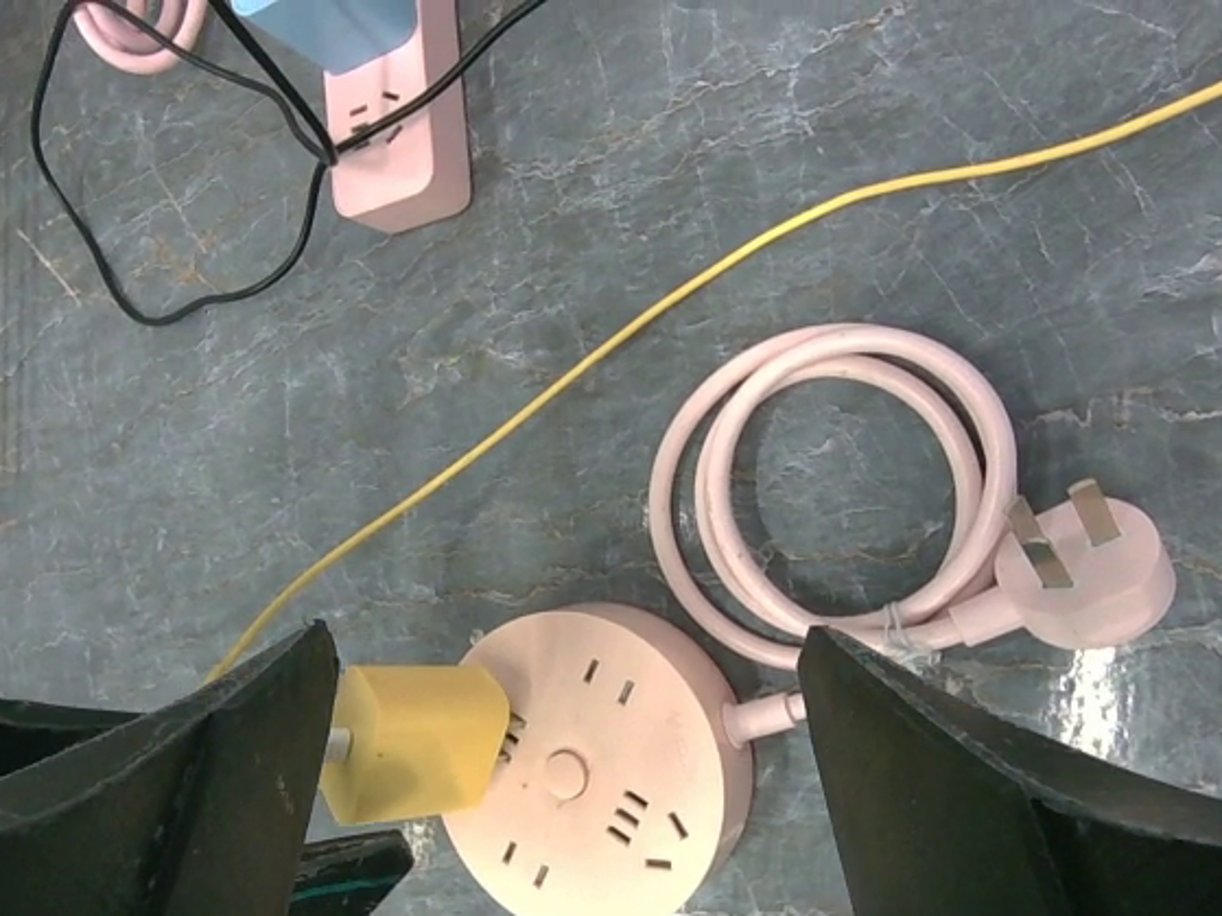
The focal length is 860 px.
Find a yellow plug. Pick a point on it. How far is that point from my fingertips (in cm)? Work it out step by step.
Where the fingertips would meet: pixel (568, 646), depth ≈ 14.9 cm
Yellow plug: pixel (416, 731), depth ≈ 23.1 cm
Ahead = object depth - fingertip depth = 23.1 - 14.9 = 8.2 cm
Right of the fingertips ≈ -4.2 cm
Down from the fingertips ≈ 3.5 cm
Total distance = √(ahead² + right² + down²) = √(8.2² + (-4.2)² + 3.5²) = 9.9 cm
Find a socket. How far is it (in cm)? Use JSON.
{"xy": [405, 180], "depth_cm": 29.0}
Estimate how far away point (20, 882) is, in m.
0.066
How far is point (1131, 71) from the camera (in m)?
0.219
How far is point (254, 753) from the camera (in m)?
0.112
